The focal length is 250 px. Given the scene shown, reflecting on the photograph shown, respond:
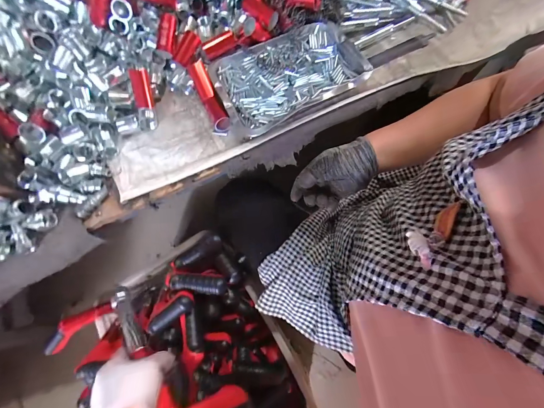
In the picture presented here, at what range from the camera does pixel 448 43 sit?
48.5 cm

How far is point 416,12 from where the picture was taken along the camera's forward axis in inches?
19.59

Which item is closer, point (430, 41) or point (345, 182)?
point (345, 182)

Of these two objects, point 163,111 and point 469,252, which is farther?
point 163,111

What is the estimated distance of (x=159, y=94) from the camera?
0.48m

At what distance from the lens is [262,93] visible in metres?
0.46

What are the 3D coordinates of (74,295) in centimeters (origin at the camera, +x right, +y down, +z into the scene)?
(-84.1, 39.1, 111.2)

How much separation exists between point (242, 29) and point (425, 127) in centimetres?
38.2

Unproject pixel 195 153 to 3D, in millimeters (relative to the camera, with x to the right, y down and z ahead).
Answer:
(-128, -85, 432)

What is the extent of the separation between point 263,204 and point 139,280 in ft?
1.39

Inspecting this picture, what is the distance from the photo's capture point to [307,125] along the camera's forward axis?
442 millimetres

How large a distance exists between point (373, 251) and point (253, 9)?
46.8cm

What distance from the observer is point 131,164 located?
17.46 inches

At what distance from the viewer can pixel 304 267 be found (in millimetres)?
475

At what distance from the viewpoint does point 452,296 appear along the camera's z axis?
0.534 ft

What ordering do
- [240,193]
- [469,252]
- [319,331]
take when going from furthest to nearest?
[240,193]
[319,331]
[469,252]

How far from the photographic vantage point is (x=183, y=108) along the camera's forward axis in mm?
476

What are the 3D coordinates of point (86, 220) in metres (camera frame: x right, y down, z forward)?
(-0.292, 0.027, 0.410)

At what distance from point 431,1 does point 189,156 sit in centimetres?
56.6

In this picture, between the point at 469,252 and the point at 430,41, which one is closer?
the point at 469,252

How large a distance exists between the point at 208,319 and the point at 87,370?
23.1cm

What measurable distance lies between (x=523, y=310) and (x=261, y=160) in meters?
0.39

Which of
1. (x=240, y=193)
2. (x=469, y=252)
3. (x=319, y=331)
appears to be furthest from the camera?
(x=240, y=193)
